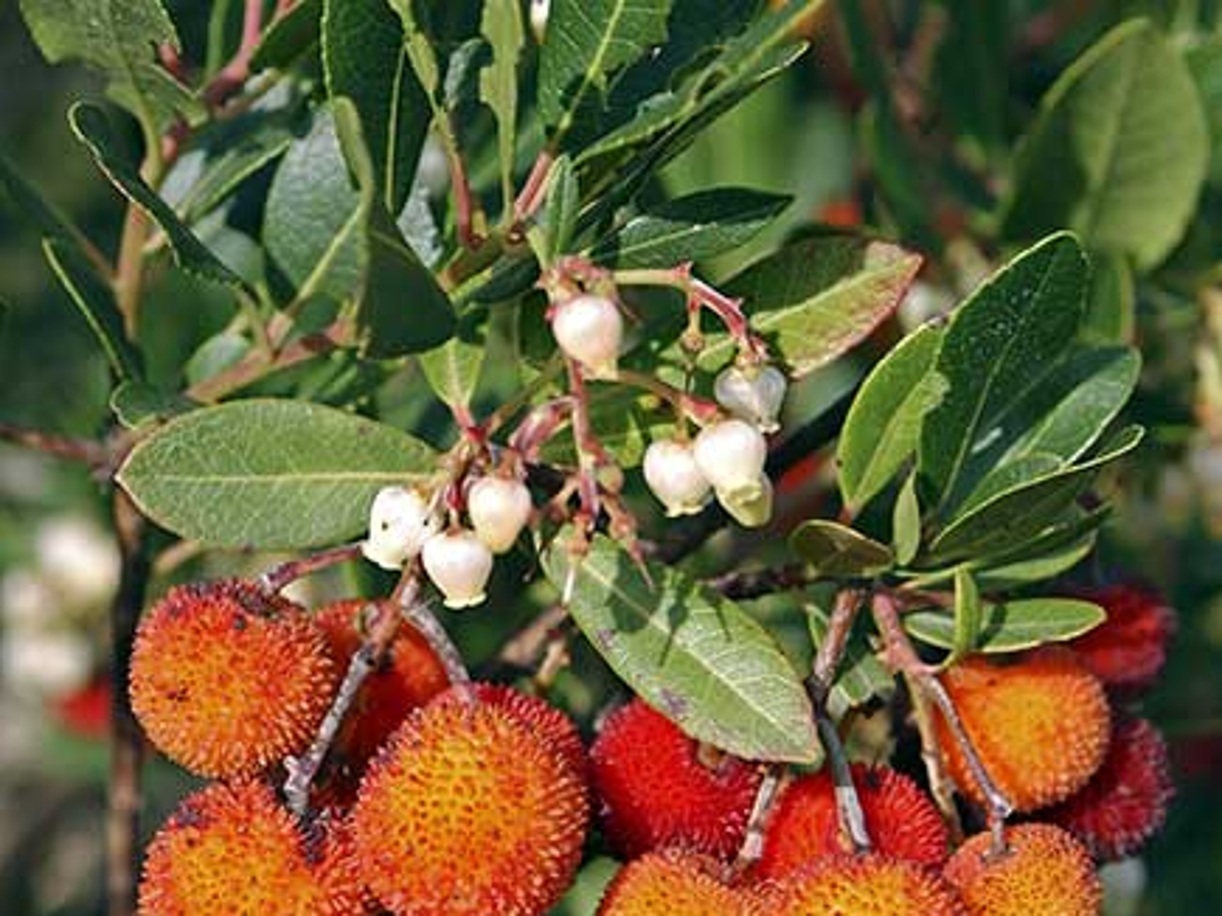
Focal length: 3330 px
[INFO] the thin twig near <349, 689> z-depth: 29cm
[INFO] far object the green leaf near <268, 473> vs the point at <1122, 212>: the point at <1122, 212>
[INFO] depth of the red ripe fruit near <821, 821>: 30cm
